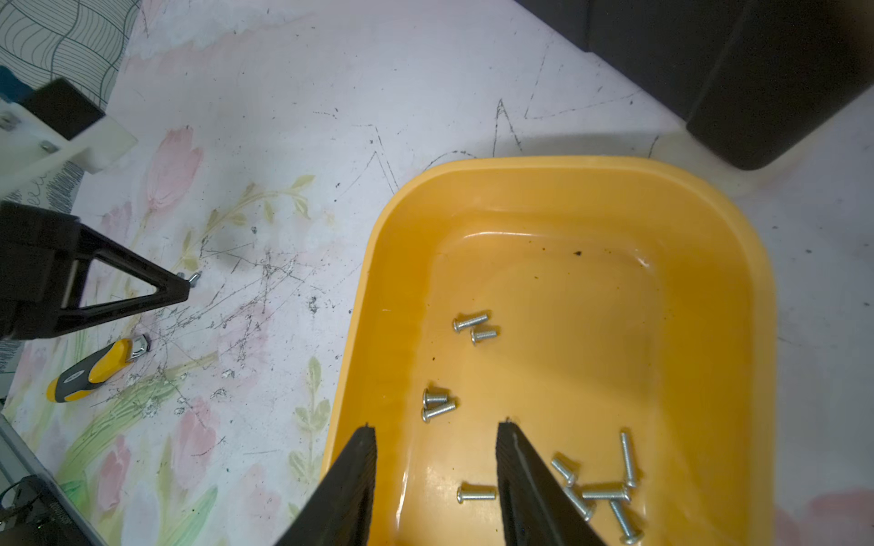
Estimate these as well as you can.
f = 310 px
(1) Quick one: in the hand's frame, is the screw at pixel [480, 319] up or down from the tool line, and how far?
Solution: down by 1.0 inches
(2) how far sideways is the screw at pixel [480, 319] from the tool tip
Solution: right by 1.2 inches
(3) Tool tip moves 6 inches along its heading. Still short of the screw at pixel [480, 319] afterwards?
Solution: nope
